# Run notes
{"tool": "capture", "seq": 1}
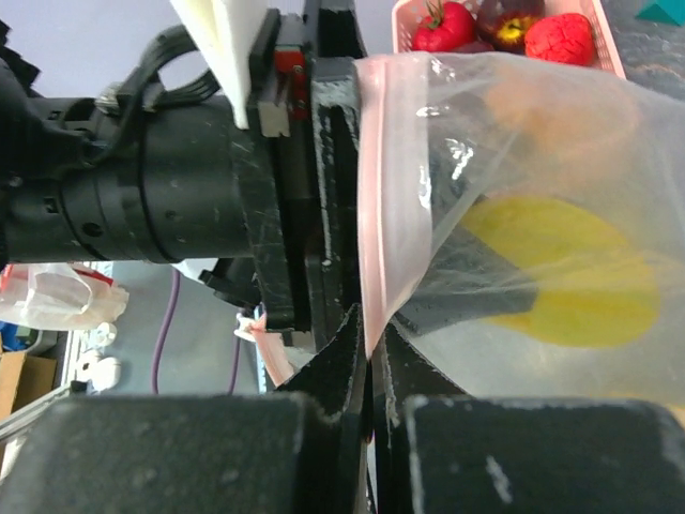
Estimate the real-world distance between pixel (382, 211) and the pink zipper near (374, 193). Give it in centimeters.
0.5 cm
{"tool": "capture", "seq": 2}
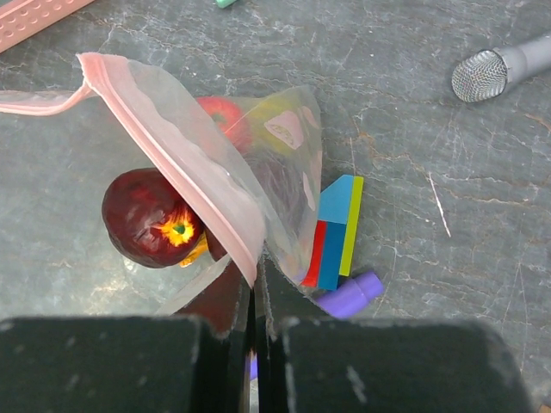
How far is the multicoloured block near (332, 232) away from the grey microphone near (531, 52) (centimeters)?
25.5 cm
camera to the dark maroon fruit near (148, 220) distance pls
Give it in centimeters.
24.4 cm
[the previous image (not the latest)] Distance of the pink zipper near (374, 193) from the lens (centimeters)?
11.7 cm
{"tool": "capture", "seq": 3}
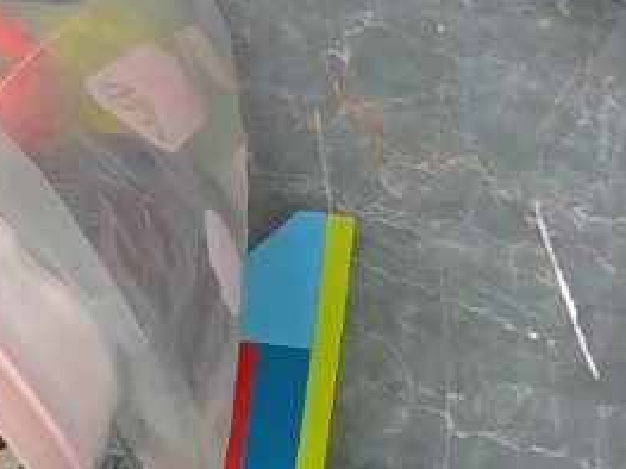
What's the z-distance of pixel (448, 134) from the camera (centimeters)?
41.2 cm
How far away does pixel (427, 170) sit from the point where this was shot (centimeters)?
40.9 cm
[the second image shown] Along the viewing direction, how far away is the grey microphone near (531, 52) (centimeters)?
36.3 cm
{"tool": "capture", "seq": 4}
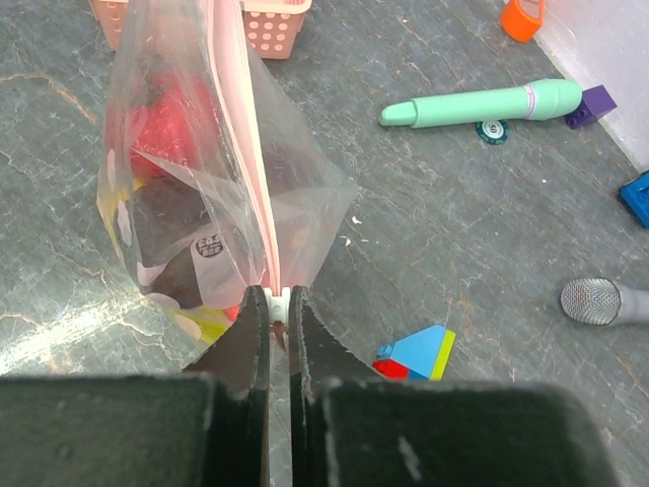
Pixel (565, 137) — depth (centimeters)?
54.3 cm
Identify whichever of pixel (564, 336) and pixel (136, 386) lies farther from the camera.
pixel (564, 336)
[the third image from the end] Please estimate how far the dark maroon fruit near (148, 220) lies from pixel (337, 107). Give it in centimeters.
24.3 cm
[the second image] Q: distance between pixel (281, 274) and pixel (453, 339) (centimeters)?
7.7 cm
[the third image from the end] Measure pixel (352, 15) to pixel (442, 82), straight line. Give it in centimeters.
11.8 cm
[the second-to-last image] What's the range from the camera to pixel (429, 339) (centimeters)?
40.0 cm
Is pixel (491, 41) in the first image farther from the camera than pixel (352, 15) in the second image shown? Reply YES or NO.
YES
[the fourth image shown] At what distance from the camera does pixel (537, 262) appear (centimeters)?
48.0 cm
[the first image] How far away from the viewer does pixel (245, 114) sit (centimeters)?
11.7 cm
